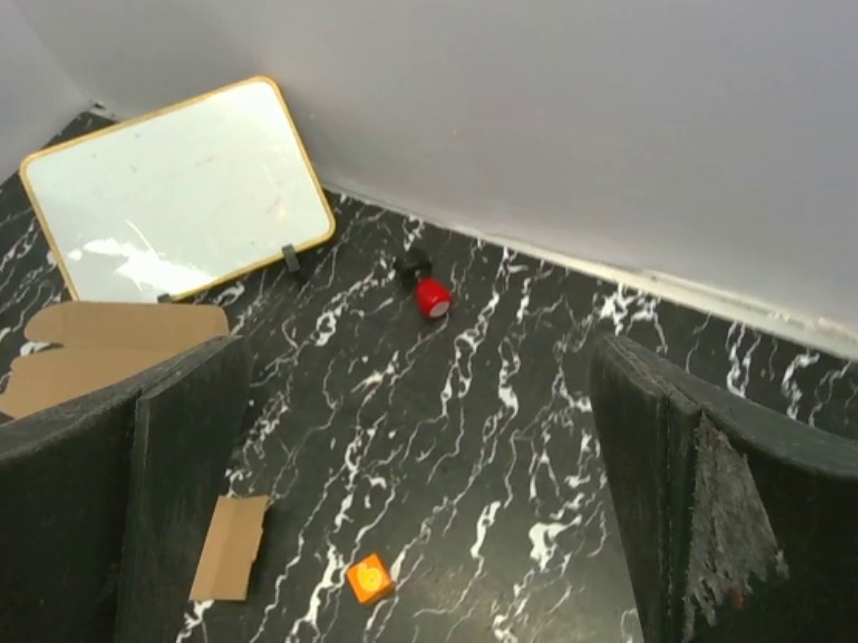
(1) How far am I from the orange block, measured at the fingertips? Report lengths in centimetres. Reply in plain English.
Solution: 42.9 cm in a straight line.
